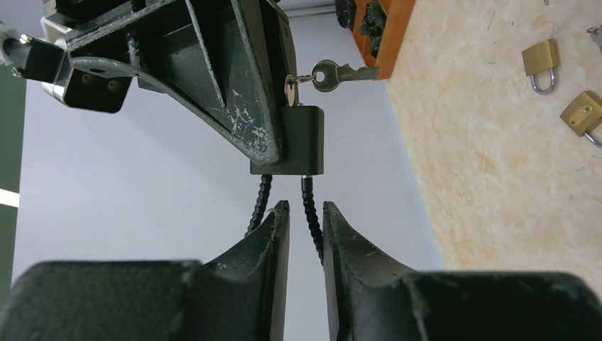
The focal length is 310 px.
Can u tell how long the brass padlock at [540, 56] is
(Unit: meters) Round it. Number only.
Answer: 0.06
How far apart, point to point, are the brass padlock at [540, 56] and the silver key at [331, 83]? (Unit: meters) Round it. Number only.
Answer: 0.34
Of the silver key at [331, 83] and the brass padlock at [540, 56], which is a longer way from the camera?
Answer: brass padlock
